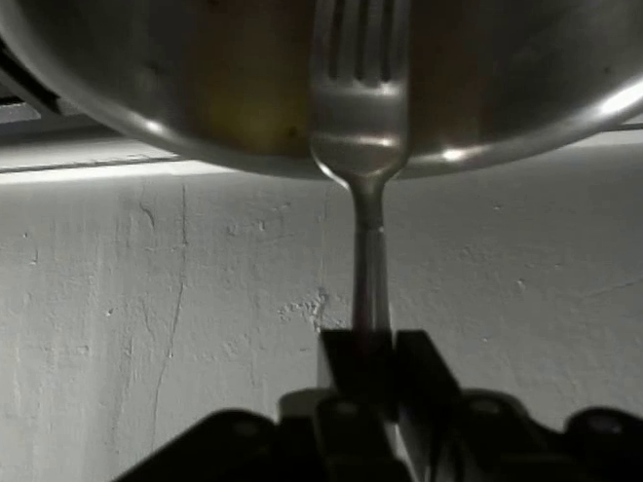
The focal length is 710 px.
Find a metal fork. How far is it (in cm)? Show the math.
Position in the image: (358, 65)
Endpoints: (310, 132), (408, 134)
Apparent size = √((408 − 310)² + (134 − 132)²) = 98 px
Real size ≈ 2.5 cm
Distance = focal length × real size / apparent size = 710 × 2.5 / 98 = 18.1 cm
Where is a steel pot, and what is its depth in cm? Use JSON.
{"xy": [570, 24], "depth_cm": 18.5}
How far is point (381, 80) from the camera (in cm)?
18.0
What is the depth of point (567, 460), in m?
0.104
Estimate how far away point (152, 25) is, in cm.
20.3
